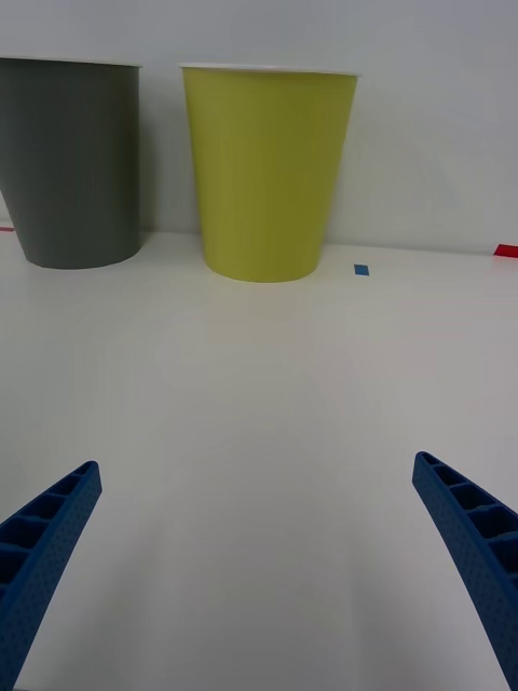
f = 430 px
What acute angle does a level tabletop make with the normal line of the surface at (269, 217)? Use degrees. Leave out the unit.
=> 5
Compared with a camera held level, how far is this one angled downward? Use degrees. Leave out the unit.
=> 32
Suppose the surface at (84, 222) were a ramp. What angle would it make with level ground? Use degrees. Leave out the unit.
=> 86
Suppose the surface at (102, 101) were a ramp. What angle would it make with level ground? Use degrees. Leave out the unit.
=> 81
